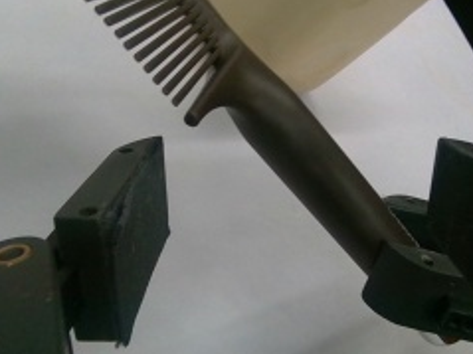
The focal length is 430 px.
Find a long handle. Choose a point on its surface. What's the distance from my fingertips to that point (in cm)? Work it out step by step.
Where the fingertips would meet: at (293, 170), depth ≈ 11.2 cm
Long handle: at (285, 135), depth ≈ 11.8 cm
Ahead = object depth − fingertip depth = 11.8 − 11.2 = 0.6 cm
Right of the fingertips ≈ -0.2 cm
Down from the fingertips ≈ -0.9 cm
Distance = √(ahead² + right² + down²) = √(0.6² + (-0.2)² + (-0.9)²) = 1.1 cm
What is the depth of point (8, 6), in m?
0.189
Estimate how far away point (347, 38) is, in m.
0.214
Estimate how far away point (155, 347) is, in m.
0.161
